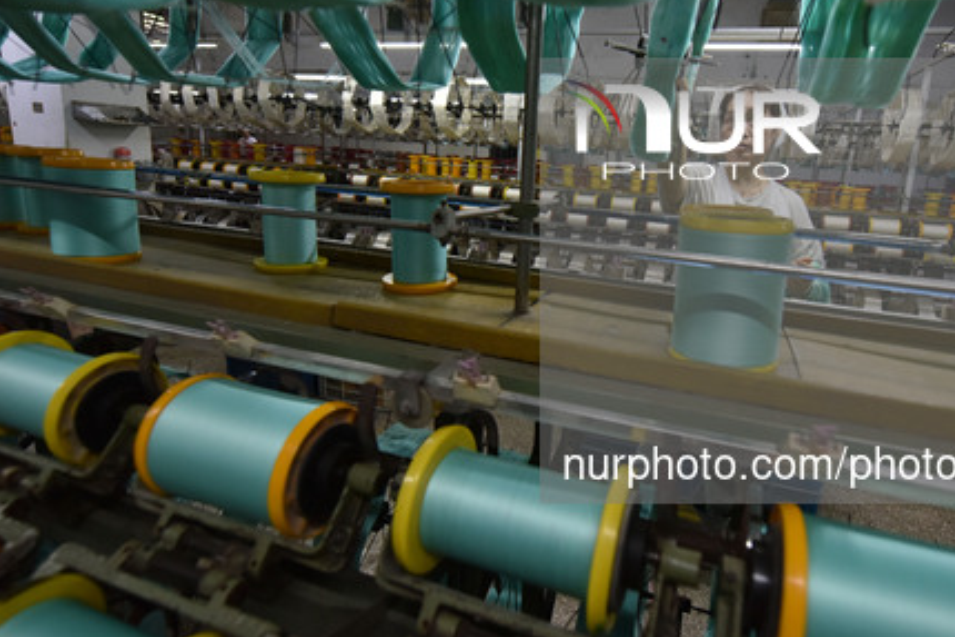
The estimated depth of the teal thread spool at (511, 522) from the camera is thirty-two centimetres.
The z-distance from the camera to the spot at (163, 471) is thirty-six centimetres.
By my estimate, the spot at (218, 294) is forty-eight centimetres from the camera.
The spot at (818, 460) appears at a camera distance of thirty-three centimetres.
The spot at (327, 513) lies at roughly thirty-seven centimetres from the camera.
Measured in 3D, the distance from the teal thread spool at (511, 522) to the spot at (818, 460) is sixteen centimetres.
